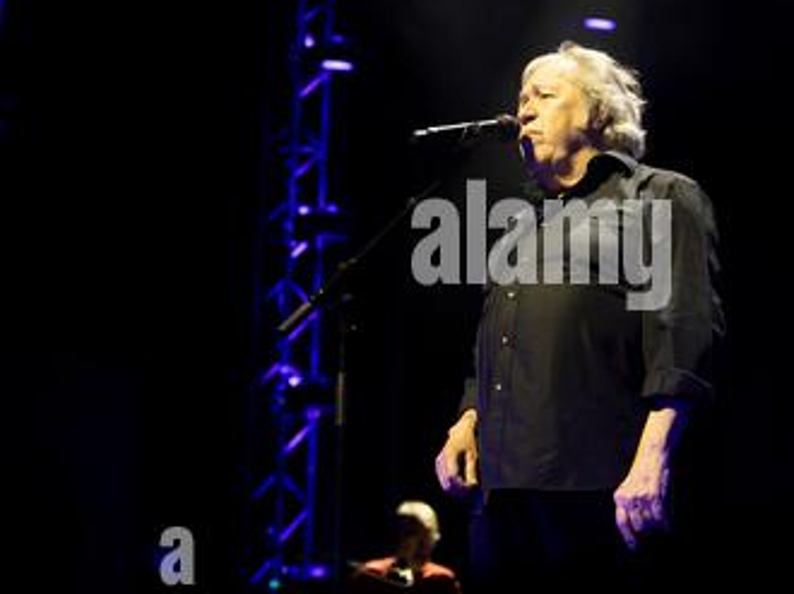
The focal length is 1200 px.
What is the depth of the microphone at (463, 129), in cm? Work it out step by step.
Opposite edges: (410, 139), (518, 122)
True size parallel to the image plane ≈ 27.1 cm
Apparent size = √((518 − 410)² + (139 − 122)²) = 109 px
Distance from the camera = focal length × true size ÷ apparent size = 1200 × 27.1 ÷ 109 = 298.3 cm
